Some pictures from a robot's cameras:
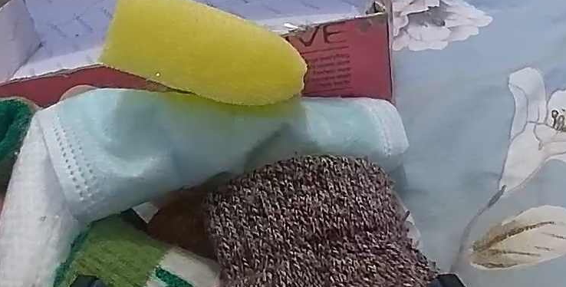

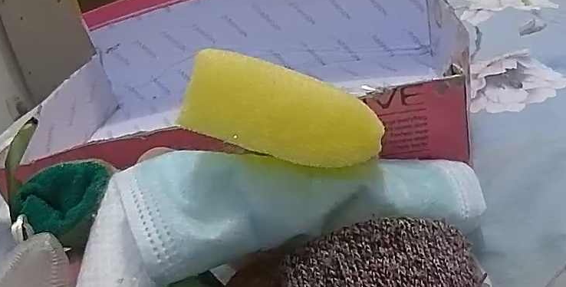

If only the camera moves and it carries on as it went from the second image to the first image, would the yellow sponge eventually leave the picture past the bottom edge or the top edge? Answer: The top edge.
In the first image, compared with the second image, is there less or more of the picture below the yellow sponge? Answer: More.
